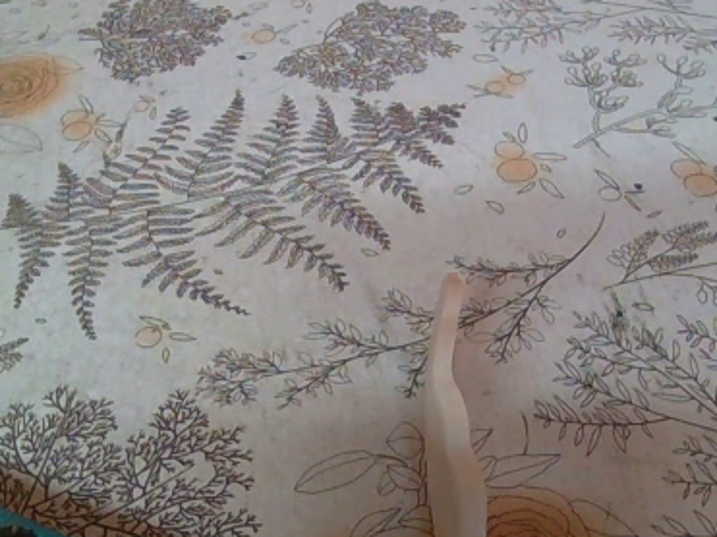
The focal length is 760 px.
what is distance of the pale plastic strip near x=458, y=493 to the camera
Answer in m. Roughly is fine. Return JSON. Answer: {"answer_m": 0.16}
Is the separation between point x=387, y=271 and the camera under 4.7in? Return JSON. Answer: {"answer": false}
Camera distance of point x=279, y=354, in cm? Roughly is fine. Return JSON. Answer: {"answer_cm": 20}
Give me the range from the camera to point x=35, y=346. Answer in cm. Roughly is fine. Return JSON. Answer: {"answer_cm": 21}
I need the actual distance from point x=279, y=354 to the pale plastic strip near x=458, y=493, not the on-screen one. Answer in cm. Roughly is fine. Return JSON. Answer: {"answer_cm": 6}
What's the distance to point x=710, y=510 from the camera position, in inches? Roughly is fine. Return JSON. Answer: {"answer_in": 7}
